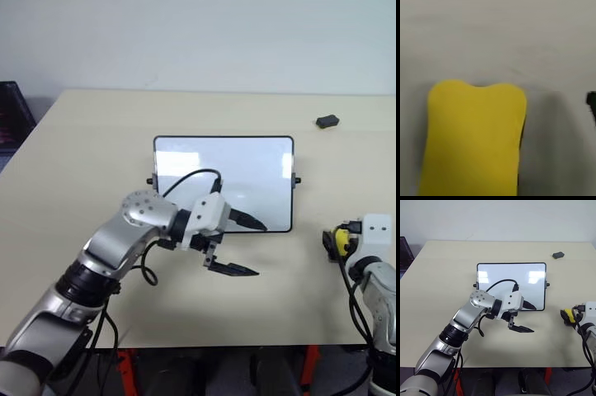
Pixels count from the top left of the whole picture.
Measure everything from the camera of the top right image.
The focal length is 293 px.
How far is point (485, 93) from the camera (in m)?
0.103
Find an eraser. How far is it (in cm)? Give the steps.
Position in the image: (472, 160)
Edge pixels: (422, 167), (518, 173)
Size in the image = √((518 - 422)² + (173 - 167)²) = 96 px
Physical size ≈ 3.0 cm
Depth = focal length · physical size / size in the image = 293 · 3.0 / 96 = 9.2 cm
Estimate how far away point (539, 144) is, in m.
0.108
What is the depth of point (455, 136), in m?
0.095
